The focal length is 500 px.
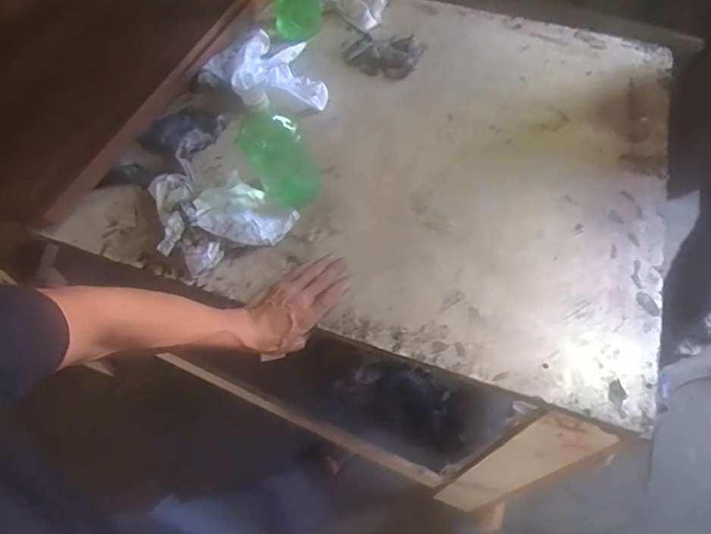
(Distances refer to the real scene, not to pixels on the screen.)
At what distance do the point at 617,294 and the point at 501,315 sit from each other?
17.2cm

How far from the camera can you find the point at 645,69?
3.103 ft

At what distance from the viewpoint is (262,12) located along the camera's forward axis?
3.556 feet

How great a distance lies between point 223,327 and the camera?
57.7 centimetres

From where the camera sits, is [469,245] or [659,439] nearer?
[469,245]

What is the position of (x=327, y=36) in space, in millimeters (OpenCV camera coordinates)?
(-58, -480, 1041)

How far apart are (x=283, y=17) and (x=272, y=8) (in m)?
0.03

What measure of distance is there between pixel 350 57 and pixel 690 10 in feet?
2.75

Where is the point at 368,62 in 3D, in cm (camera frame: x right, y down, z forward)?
(2.5, -40.0, 97.7)

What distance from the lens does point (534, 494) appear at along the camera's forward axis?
4.298 feet

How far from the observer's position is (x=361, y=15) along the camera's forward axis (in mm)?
1058

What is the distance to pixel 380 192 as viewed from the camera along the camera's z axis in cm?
80.2

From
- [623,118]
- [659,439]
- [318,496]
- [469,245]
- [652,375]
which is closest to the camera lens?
[652,375]

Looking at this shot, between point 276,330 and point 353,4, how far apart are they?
0.77 meters

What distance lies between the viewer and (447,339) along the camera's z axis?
661 mm

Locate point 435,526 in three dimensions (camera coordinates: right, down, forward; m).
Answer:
(0.200, 0.648, 1.248)

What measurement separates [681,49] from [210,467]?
1569mm

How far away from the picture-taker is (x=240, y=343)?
61.5 centimetres

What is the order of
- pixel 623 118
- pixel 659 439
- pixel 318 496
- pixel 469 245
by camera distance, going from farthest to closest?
1. pixel 659 439
2. pixel 318 496
3. pixel 623 118
4. pixel 469 245

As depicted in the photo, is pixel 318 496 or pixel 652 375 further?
pixel 318 496

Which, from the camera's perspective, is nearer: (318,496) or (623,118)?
(623,118)

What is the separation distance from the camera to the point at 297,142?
69.9 centimetres

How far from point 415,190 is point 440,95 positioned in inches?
9.73
